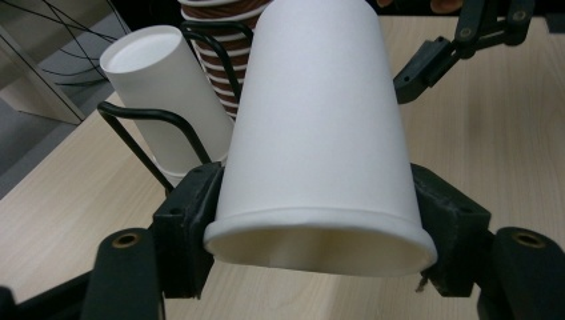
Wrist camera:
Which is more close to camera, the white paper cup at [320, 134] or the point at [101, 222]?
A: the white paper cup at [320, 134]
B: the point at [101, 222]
A

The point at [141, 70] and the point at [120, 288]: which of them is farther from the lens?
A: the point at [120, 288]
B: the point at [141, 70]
B

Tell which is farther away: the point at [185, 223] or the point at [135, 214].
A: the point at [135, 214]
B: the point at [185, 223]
A

